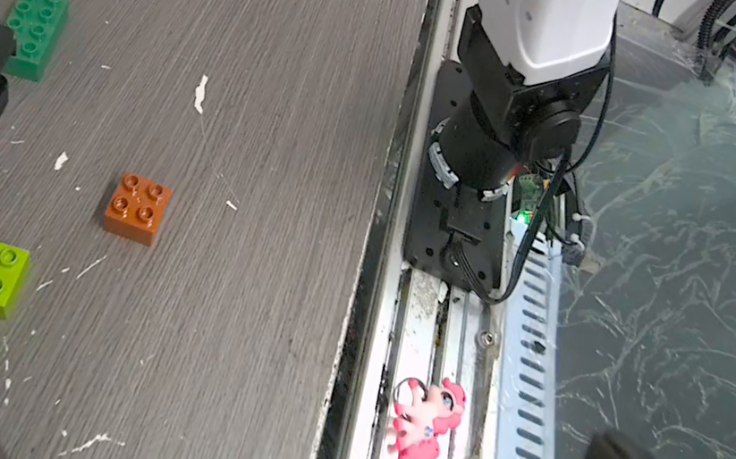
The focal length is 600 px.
Range to point (477, 41)?
About 364mm.
i need the depth for point (271, 210)
Around 416mm.
Along the viewing direction, how far away is point (411, 413)?
Looks like 382mm.
what is distance of point (236, 280) to the camera
The camera is 384mm from point (236, 280).
Do you think point (706, 318) or point (361, 327) is closer to the camera?
The closer one is point (361, 327).
How far from the camera would you say point (579, 68) is?
357mm or so.
